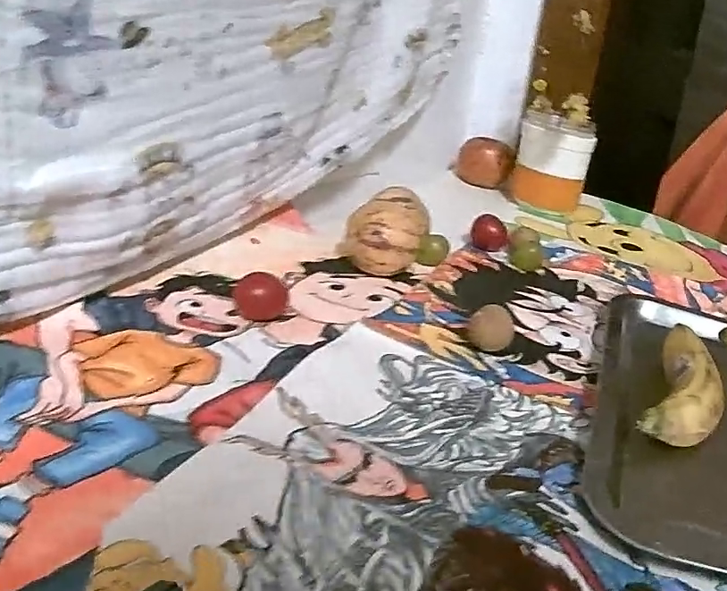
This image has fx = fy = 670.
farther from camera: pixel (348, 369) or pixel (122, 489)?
pixel (348, 369)
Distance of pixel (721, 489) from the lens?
29.2 centimetres
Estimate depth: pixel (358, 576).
21.1 centimetres
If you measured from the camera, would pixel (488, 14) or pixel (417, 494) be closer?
pixel (417, 494)
